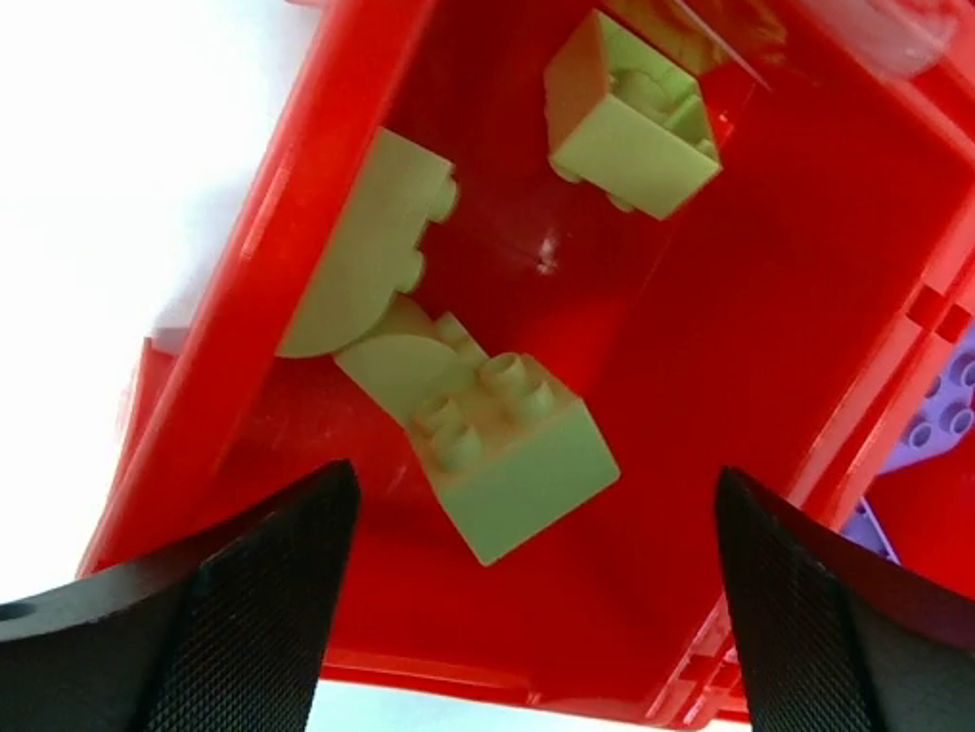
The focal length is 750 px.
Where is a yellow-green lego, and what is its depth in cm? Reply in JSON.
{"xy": [631, 133], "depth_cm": 15.1}
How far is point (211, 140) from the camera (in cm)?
15.3
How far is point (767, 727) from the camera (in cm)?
11.1
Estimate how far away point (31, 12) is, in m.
0.134
